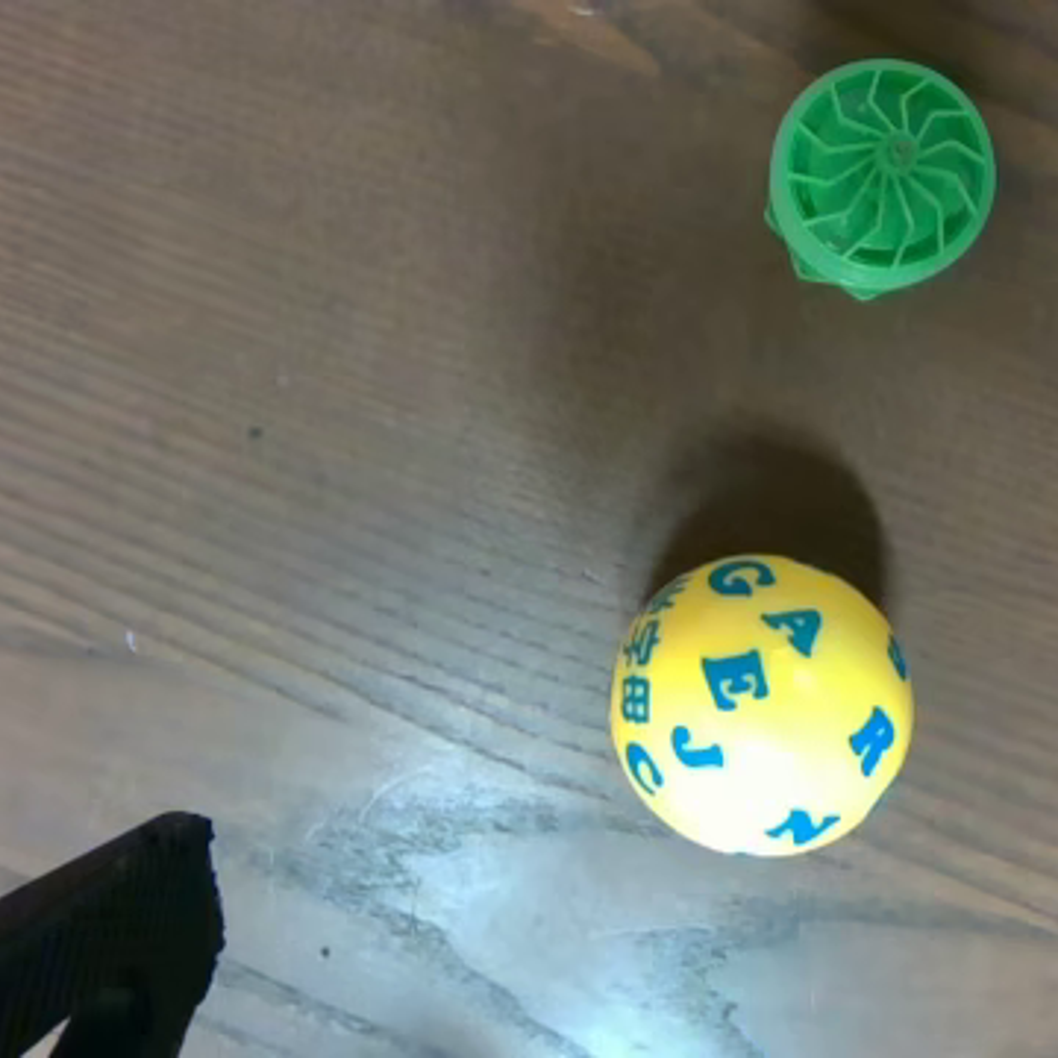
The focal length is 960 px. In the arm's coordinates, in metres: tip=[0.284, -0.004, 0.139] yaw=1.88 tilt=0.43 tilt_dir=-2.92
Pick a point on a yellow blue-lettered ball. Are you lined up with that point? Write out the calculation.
Yellow blue-lettered ball: pixel (759, 671)
Going straight down, the gripper lands at: (635, 683)
Gap right in the image ~ 0.024 m
Gap up in the image ~ 0.004 m
Image right, in the arm's axes = (cos(yaw), sin(yaw)) = (cos(1.88), sin(1.88)) = (-0.304, 0.953)
Image up, in the arm's axes = (-sin(yaw), cos(yaw)) = (-0.953, -0.304)
Move = gap right * image right + gap up * image up = 0.024 * (-0.304, 0.953) + 0.004 * (-0.953, -0.304) = (-0.011, 0.022) m
Goal = tip + move = (0.284, -0.004) + (-0.011, 0.022) = (0.273, 0.018) m
Length of the move = sqrt((-0.011)**2 + 0.022**2) = 0.025 m
Lined up (within 0.02 m)? 0.025 >= 0.02, so no
